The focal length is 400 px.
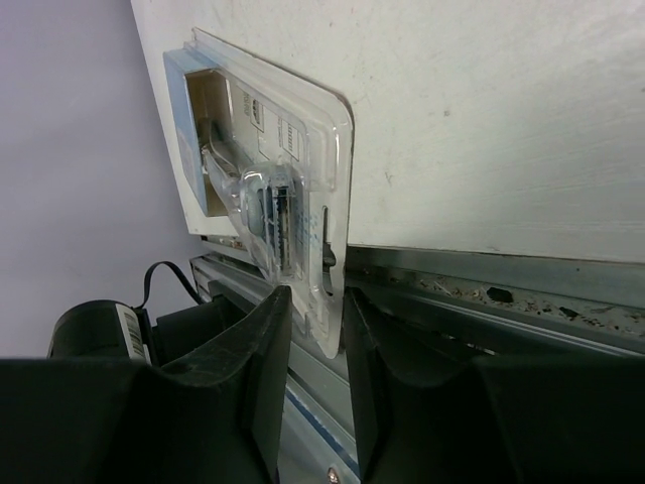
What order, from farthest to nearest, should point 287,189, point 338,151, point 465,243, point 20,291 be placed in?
point 20,291 > point 287,189 > point 338,151 > point 465,243

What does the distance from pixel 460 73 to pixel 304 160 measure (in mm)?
72

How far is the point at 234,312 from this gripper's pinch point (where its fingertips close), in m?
0.205

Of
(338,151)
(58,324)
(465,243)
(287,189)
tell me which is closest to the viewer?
(465,243)

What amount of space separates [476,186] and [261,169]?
0.101 m

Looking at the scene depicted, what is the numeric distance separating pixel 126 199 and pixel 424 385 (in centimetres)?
61.1

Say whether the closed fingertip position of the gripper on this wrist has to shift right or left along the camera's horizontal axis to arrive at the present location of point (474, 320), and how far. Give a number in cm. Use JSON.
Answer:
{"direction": "right", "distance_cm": 4.5}

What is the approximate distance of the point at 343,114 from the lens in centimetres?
10.8

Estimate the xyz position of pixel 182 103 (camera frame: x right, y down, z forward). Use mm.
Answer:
(-73, -73, 210)

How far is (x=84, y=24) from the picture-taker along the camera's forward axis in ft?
1.788

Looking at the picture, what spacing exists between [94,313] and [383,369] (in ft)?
0.966

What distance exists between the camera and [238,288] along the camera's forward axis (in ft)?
1.118

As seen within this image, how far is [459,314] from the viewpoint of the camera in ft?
0.367

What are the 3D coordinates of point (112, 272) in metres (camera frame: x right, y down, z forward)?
(-0.299, 0.046, 0.565)

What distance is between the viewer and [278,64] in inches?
5.53

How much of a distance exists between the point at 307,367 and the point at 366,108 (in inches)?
5.80

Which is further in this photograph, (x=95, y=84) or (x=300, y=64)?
(x=95, y=84)

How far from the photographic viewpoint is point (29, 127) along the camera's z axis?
0.521 metres

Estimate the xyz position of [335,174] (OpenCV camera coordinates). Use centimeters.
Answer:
(0.4, -2.0, 12.0)

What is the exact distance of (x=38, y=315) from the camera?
0.528m

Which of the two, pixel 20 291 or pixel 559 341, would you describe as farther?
pixel 20 291

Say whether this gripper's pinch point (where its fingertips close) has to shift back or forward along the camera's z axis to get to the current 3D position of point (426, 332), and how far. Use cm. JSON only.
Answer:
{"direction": "back", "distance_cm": 2.4}

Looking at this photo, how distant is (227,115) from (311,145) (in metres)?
0.095

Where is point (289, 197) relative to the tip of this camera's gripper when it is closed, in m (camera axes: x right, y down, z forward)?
(-0.009, -0.035, 0.003)

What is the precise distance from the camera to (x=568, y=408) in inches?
1.20

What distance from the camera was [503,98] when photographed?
0.209ft
